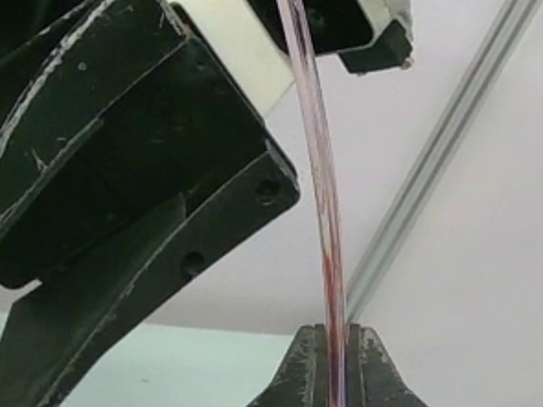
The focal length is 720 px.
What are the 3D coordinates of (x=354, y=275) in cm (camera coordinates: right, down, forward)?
(12.7, 11.0, 108.7)

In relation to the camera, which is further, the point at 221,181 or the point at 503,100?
the point at 503,100

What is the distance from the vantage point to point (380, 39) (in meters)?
0.227

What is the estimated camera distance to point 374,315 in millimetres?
1080

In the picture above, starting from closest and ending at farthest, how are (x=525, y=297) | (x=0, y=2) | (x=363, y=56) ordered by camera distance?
(x=363, y=56)
(x=0, y=2)
(x=525, y=297)

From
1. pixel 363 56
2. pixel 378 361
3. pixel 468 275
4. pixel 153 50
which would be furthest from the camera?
pixel 468 275

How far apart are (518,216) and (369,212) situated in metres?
0.230

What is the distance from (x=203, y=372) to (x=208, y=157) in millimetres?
700

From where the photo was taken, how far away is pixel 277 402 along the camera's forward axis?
101 mm

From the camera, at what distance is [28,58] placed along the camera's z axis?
203mm

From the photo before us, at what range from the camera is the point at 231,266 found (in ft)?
3.268

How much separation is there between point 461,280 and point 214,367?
0.344 meters

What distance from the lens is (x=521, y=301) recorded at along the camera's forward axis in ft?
2.798

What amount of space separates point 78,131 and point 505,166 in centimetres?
79.5

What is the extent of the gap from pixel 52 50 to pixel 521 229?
2.532ft

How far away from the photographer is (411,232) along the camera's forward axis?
1045 millimetres

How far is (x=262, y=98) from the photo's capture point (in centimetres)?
22.8

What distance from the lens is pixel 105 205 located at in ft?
0.717

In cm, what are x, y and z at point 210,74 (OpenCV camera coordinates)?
(-1.7, -3.7, 21.6)

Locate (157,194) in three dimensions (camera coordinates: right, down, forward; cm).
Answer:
(-3.3, -0.2, 22.0)

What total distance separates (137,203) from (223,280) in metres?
0.789

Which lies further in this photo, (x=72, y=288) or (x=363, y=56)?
(x=363, y=56)

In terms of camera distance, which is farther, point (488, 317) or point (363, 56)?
point (488, 317)
